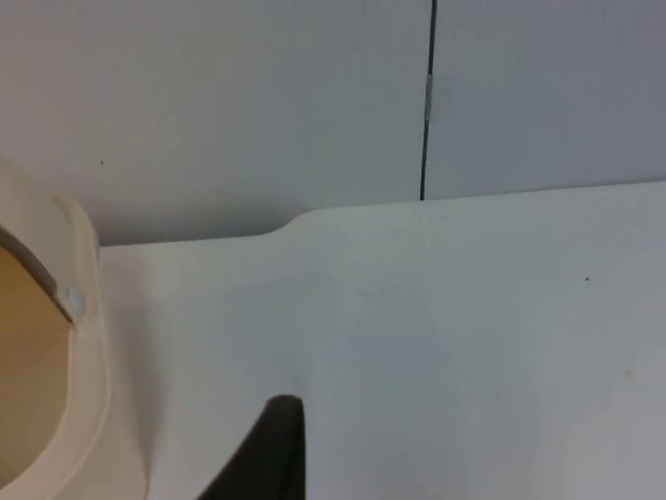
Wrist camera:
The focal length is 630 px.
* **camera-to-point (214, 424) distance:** 0.482 m
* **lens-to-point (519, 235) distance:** 0.582 m
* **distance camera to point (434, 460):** 0.452 m
